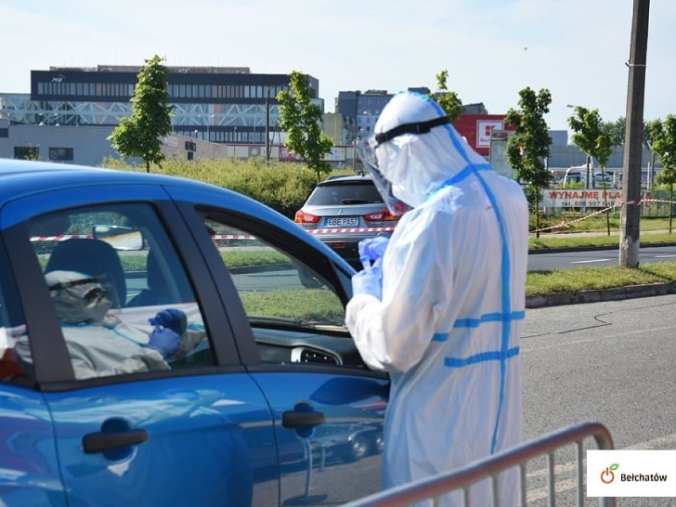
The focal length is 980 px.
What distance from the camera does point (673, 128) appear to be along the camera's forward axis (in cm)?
3595

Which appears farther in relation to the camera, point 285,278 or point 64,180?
point 285,278

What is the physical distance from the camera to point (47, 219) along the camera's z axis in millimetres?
2591

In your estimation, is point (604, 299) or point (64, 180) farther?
point (604, 299)

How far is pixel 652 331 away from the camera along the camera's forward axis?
36.7ft

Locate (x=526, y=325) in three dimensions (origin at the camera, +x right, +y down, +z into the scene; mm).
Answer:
(2245, 856, 11674)

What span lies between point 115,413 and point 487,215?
1.25 metres

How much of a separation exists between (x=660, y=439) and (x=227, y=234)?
4.24 meters

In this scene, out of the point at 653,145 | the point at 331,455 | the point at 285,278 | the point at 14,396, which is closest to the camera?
the point at 14,396

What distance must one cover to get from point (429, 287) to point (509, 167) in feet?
90.0

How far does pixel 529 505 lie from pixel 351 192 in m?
11.8

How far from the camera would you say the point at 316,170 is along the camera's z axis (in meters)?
39.4

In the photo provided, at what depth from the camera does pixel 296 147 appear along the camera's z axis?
3771 centimetres

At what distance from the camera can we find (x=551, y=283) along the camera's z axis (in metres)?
14.7

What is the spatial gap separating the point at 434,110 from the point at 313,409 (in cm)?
103

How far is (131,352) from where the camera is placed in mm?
2815

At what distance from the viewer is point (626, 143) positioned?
1699cm

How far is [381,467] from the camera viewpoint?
11.2 feet

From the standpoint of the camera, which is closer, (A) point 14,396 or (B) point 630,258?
(A) point 14,396

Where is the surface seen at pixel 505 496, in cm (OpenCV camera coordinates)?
(49, 71, 285)

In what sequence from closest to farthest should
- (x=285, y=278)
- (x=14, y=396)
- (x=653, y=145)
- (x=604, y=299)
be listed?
(x=14, y=396) < (x=285, y=278) < (x=604, y=299) < (x=653, y=145)

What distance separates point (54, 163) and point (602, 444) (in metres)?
1.93

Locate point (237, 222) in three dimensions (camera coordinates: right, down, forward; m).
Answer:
(-0.34, -0.11, 3.30)
